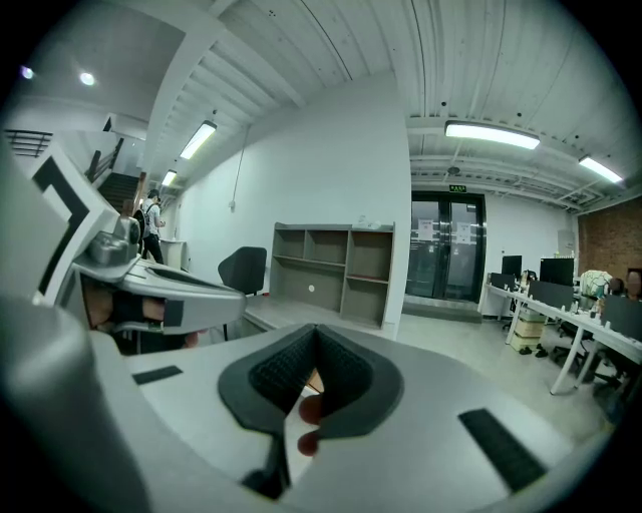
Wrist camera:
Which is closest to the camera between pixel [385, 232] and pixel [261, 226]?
pixel [385, 232]
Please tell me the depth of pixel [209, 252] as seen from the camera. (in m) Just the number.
2.05
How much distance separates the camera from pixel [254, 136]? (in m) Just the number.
1.64
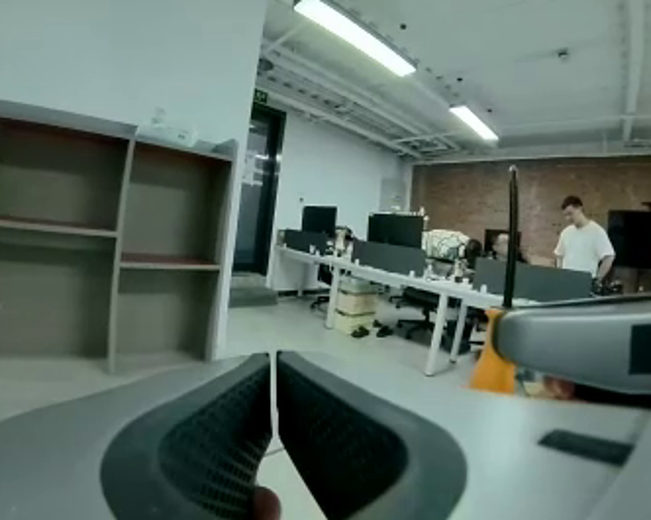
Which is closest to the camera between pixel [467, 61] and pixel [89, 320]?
pixel [89, 320]
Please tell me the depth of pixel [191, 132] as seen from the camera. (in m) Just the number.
0.61
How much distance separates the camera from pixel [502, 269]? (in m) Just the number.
2.05
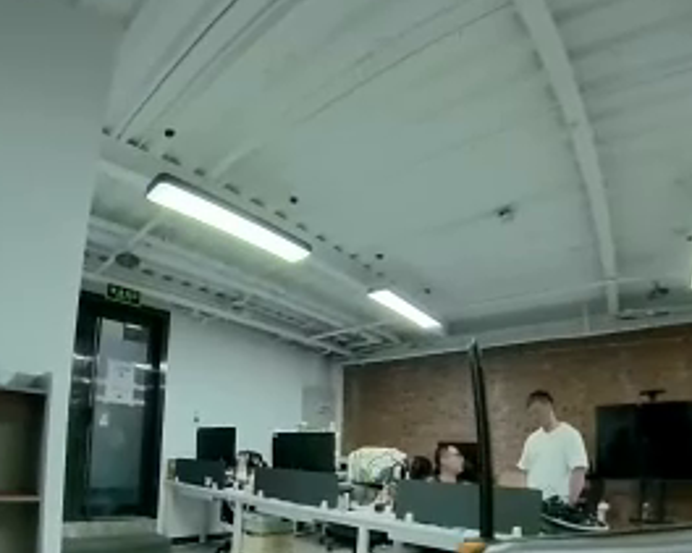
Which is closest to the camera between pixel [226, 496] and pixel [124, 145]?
pixel [124, 145]
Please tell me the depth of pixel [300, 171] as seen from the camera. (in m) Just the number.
2.72
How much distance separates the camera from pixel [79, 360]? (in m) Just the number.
3.19
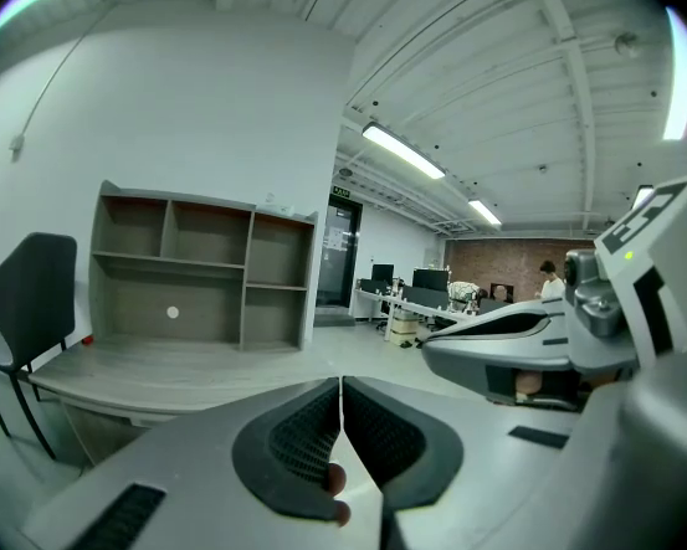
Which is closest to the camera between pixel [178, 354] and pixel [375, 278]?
pixel [178, 354]
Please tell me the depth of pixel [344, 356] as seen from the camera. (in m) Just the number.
2.29
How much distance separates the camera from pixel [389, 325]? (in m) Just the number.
3.12
